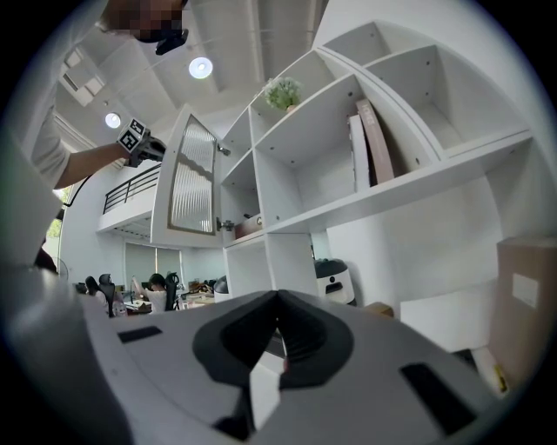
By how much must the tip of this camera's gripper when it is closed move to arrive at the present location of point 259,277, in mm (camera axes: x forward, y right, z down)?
(496, -87, 203)

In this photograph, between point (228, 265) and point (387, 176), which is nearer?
point (387, 176)

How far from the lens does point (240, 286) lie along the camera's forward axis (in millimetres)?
518

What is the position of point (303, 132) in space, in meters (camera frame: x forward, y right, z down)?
(0.392, 0.082, -0.317)

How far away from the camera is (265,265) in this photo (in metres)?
0.646

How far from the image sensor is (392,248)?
2.258 ft

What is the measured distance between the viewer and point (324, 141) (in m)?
0.437

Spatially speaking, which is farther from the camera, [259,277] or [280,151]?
[259,277]

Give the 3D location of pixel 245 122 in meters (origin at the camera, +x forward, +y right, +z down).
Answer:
(0.589, -0.180, -0.553)

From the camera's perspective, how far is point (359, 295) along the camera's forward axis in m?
1.059

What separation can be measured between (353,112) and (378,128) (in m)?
0.154

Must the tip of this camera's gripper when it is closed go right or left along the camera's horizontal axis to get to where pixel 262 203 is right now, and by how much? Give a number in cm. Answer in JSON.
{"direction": "left", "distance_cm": 4.2}

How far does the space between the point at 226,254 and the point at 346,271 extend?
1053mm

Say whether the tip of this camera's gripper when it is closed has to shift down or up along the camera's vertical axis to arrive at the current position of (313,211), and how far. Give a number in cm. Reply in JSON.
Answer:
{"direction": "up", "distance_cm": 8.0}

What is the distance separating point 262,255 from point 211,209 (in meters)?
0.328

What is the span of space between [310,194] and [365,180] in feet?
0.963

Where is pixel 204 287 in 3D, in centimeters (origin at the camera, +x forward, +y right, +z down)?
(515.2, -341.3, 285.2)

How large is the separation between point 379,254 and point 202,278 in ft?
23.187

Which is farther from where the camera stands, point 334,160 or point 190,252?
point 190,252

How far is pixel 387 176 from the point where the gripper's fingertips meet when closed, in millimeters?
302

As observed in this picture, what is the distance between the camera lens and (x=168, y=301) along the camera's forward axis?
121.1 centimetres

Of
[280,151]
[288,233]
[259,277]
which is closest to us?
[288,233]

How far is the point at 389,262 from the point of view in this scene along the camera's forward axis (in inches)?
28.49

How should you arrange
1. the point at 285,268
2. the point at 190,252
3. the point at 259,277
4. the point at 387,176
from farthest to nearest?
the point at 190,252
the point at 259,277
the point at 285,268
the point at 387,176

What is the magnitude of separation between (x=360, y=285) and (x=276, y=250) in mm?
1177

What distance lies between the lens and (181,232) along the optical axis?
41.8 centimetres

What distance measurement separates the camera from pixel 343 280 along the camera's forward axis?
1033 mm
